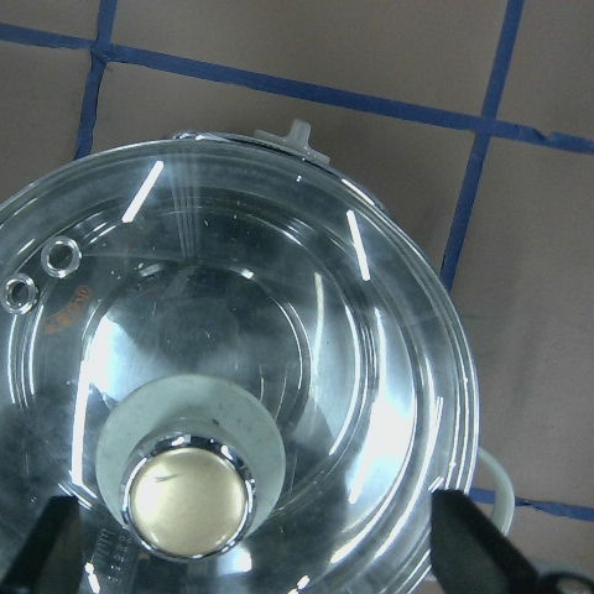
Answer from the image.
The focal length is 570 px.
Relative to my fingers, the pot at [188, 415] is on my left.
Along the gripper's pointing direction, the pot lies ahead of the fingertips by 41 mm.
